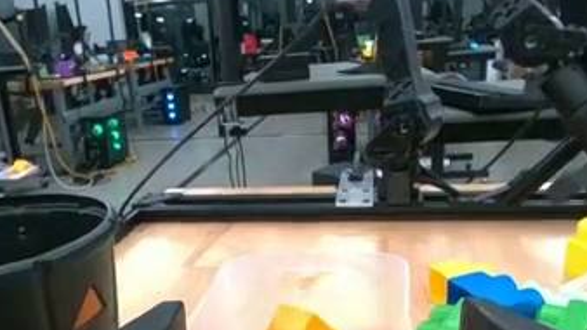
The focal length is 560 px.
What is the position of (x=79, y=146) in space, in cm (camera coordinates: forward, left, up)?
(436.8, 168.3, 14.0)

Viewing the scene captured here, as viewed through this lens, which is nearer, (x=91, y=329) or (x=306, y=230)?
(x=91, y=329)

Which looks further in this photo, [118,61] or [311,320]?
[118,61]

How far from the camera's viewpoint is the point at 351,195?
80.2 centimetres

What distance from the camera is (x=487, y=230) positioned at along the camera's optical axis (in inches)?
27.75

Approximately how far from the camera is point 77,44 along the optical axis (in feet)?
14.666

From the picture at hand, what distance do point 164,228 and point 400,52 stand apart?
0.392 m

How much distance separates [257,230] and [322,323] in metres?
0.357

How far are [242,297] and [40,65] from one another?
4.150m

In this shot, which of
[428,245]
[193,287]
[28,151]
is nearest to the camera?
[193,287]

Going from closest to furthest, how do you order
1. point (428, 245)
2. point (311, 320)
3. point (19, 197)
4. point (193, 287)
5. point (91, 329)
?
point (91, 329)
point (311, 320)
point (19, 197)
point (193, 287)
point (428, 245)

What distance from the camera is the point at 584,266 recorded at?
21.65 inches

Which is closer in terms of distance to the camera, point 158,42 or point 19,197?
point 19,197

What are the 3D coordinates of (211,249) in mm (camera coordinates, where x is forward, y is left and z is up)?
(693, 103, -105)

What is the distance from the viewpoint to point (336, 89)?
3.847 feet

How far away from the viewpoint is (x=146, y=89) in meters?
5.100

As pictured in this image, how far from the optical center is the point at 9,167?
3896mm

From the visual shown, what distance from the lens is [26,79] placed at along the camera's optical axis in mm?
3946

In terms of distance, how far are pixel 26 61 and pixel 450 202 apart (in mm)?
3654

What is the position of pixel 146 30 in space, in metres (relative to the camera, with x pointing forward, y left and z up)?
(5.191, 1.339, 1.214)

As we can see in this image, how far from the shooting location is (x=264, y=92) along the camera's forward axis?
1211mm

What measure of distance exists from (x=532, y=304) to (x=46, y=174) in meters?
4.220

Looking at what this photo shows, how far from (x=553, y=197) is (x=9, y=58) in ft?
13.256
